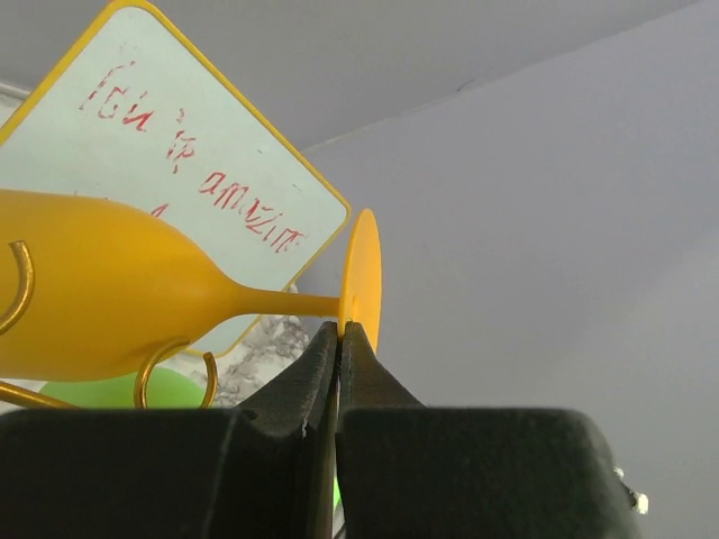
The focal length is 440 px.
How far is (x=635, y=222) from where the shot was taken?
67.1 centimetres

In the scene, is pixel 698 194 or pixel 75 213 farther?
pixel 698 194

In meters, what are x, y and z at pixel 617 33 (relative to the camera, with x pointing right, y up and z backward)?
(0.389, 0.370, -0.666)

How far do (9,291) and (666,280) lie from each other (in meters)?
0.78

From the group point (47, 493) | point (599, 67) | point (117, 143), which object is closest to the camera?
point (47, 493)

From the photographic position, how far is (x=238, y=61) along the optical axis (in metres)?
0.53

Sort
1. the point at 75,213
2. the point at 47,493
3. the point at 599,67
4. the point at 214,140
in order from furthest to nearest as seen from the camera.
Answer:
the point at 599,67 → the point at 214,140 → the point at 75,213 → the point at 47,493

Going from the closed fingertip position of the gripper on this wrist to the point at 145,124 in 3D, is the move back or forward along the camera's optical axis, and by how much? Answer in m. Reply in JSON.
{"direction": "forward", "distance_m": 0.224}

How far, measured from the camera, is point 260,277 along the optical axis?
56.2cm

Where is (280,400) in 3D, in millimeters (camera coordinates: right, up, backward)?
(-15, -23, -82)

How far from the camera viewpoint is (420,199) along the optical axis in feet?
2.67

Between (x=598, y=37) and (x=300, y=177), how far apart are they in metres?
0.53

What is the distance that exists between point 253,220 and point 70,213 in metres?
0.38

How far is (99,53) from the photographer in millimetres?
326

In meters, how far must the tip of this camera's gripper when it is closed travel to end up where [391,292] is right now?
0.70

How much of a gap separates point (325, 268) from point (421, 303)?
0.691 ft

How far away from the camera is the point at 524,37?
24.86 inches

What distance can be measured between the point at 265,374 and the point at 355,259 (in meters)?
0.62

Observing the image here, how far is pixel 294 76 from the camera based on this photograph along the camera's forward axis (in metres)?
0.60

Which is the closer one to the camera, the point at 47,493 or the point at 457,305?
the point at 47,493

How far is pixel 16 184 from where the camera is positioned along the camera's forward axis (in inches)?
13.54

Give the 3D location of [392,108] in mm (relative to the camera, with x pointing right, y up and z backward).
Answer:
(52, 296, -781)

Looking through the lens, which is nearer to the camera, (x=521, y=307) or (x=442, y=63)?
(x=442, y=63)

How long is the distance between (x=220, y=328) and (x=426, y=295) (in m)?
0.39

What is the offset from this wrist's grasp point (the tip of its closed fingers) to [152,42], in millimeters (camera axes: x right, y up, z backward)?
(-159, 201, -192)

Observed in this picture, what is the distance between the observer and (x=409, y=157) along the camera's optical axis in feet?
2.67

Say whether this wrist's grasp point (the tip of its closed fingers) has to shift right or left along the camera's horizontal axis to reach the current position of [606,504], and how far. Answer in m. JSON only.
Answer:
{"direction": "right", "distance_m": 0.023}
